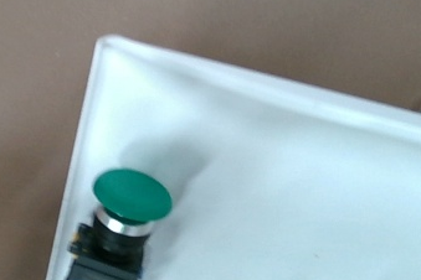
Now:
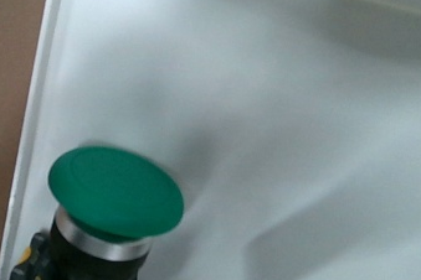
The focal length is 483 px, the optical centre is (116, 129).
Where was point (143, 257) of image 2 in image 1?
[149, 233]
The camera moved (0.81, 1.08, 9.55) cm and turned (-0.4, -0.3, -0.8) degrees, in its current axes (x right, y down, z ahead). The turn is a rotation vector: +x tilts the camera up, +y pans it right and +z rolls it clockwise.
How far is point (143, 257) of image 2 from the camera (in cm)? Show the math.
Match in image 1: (149, 233)
Lens distortion: small
Without the rotation = (149, 233) rotated by (0.4, 0.3, 0.8) degrees = (150, 230)
Shift in y = 230 - 257 = -27 px
Pixels from centre = 230 - 129 = 101 px
Depth = (focal length × move down - pixels from centre × move ahead) / shift = (483 × 1.08 - 101 × 9.55) / (-27) = (521.64 - 964.55) / (-27) = -442.91 / (-27) = 16.4 cm
